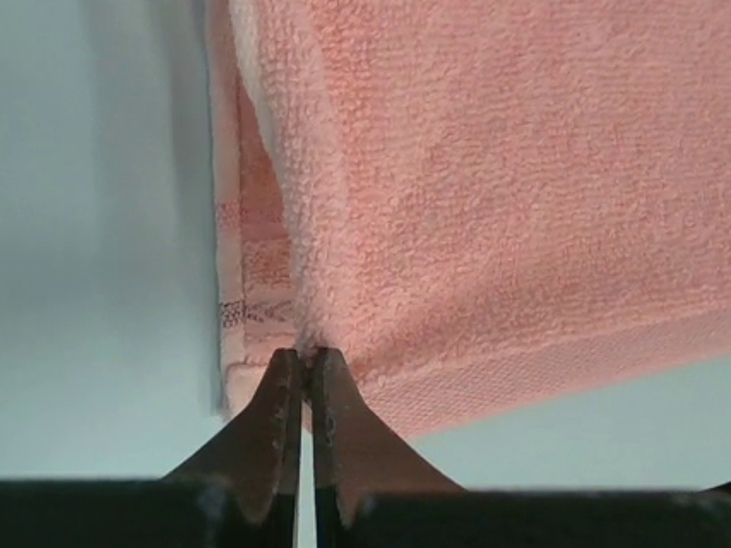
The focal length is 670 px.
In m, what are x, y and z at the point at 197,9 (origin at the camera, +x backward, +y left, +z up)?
(-0.149, 0.038, 0.059)

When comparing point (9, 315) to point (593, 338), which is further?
point (593, 338)

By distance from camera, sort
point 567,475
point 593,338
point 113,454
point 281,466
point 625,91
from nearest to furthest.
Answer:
point 281,466 → point 113,454 → point 625,91 → point 593,338 → point 567,475

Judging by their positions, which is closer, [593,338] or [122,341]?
[122,341]

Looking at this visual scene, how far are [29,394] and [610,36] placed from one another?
0.583 feet

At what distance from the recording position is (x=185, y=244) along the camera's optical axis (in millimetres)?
163

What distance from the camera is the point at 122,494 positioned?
0.113 feet

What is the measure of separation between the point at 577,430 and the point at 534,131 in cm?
12.6

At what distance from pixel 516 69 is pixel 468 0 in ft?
0.07

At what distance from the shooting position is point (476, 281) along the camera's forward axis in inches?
7.56

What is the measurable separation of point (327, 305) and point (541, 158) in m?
0.08

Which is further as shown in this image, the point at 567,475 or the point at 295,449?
the point at 567,475

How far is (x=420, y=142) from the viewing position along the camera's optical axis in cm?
17.0

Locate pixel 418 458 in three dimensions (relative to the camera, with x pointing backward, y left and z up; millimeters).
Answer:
(-85, -7, -23)

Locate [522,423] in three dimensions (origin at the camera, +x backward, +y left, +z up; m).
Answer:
(-0.244, -0.055, -0.053)

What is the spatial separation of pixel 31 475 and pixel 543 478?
0.594 feet

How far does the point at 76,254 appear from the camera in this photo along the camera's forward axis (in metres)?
0.15

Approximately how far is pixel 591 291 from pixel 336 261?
97mm

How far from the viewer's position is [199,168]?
160 mm

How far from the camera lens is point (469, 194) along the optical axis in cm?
18.2

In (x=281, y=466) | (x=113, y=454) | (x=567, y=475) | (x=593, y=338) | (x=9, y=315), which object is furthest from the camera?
(x=567, y=475)

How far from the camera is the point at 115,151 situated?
0.15 metres

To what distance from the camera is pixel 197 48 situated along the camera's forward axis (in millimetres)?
151
